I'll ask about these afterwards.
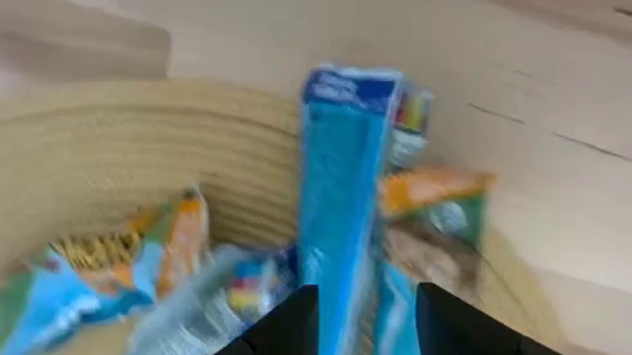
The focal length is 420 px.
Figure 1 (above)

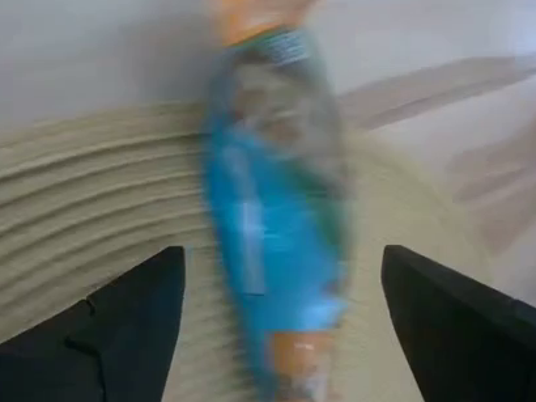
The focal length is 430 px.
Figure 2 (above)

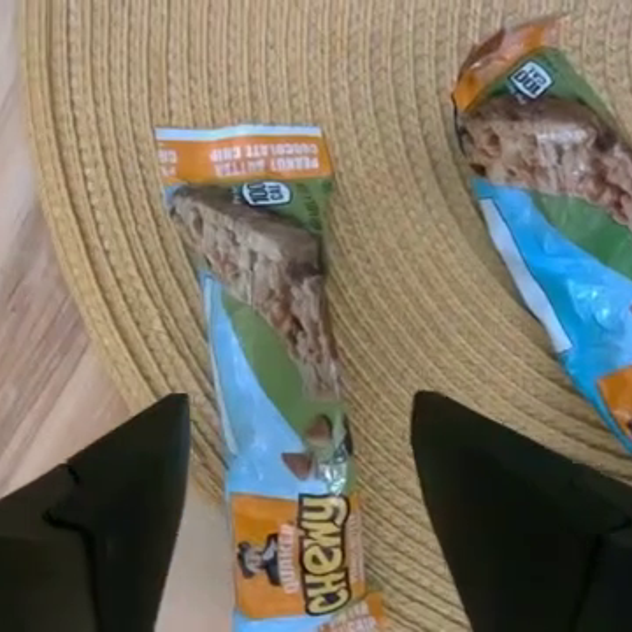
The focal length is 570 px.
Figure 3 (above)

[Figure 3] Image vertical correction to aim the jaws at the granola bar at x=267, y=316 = up
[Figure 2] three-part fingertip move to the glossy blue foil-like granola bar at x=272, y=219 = left by 3 millimetres, up by 8 millimetres and forward by 8 millimetres
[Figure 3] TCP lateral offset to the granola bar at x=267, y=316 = left by 7 millimetres
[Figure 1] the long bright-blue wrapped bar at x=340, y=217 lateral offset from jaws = left by 8 millimetres
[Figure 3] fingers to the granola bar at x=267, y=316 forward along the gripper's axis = 26 millimetres
